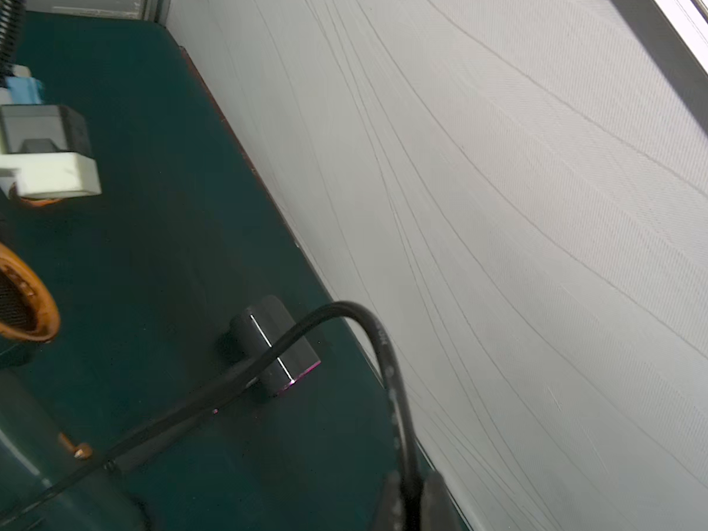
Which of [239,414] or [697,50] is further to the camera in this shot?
[239,414]

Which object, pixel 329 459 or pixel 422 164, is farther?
pixel 329 459

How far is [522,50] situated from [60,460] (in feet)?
1.614

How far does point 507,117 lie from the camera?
435mm

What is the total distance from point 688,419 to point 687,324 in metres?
0.103

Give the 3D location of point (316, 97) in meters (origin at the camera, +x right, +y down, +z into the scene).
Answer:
(-0.052, -0.242, 0.627)

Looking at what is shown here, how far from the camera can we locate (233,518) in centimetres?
48.2

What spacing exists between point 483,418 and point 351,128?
44.9 centimetres

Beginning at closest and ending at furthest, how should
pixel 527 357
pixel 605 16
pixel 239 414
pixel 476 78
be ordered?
pixel 605 16, pixel 476 78, pixel 527 357, pixel 239 414

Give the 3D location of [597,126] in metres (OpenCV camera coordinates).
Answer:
(0.246, -0.131, 0.372)

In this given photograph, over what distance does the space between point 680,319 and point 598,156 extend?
175mm

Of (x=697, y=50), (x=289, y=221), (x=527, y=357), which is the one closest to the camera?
(x=697, y=50)

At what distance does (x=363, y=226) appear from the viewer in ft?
2.076

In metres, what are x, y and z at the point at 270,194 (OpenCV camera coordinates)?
(-0.146, -0.123, 0.759)

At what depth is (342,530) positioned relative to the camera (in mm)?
535

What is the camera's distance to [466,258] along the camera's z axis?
521mm

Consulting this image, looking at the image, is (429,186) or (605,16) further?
(429,186)

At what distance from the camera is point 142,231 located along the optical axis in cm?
58.9

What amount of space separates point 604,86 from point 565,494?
0.480 meters

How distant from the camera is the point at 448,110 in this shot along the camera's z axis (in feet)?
1.588

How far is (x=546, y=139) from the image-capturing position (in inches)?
16.17

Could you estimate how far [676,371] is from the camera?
37.4 centimetres

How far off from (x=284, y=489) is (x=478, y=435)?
28.6cm
